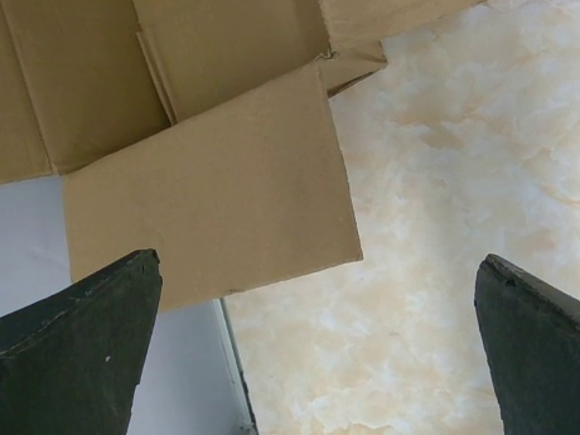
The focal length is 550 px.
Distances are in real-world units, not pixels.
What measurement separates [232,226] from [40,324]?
0.613 feet

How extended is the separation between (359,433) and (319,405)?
0.039 m

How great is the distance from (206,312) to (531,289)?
0.432m

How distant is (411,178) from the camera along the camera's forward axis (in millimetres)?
380

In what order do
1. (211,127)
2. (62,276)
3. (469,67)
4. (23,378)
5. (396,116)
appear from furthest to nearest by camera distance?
(62,276), (396,116), (469,67), (211,127), (23,378)

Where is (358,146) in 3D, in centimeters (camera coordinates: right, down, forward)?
(5.0, -5.2, 39.4)

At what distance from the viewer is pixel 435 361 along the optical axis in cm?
39.7

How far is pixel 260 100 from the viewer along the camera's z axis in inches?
10.83

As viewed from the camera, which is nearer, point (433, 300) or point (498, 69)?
point (498, 69)

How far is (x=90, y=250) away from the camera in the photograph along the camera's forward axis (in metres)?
0.336

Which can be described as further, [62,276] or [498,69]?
[62,276]

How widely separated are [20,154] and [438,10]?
0.860 ft

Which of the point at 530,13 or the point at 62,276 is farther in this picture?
the point at 62,276

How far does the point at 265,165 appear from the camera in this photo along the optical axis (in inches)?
10.69

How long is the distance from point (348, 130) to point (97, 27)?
207mm

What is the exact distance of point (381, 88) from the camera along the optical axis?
378mm

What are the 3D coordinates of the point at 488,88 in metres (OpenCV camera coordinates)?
(0.129, -0.083, 0.344)

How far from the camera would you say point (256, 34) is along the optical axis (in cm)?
40.2

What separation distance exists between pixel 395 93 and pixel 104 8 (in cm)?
23.7

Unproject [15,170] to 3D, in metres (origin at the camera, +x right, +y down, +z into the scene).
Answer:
(-0.168, -0.029, 0.339)

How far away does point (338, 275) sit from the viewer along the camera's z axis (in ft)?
1.383

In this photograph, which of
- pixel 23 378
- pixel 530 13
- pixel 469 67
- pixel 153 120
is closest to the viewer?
pixel 23 378

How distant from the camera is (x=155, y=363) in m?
0.469
